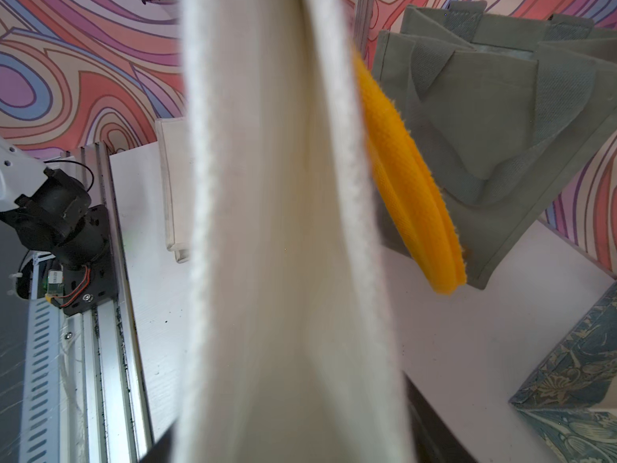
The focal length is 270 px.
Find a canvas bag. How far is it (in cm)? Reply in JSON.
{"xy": [513, 94], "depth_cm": 27.3}
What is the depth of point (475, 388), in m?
0.349
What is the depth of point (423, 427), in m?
0.063
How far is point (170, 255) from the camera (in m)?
0.459
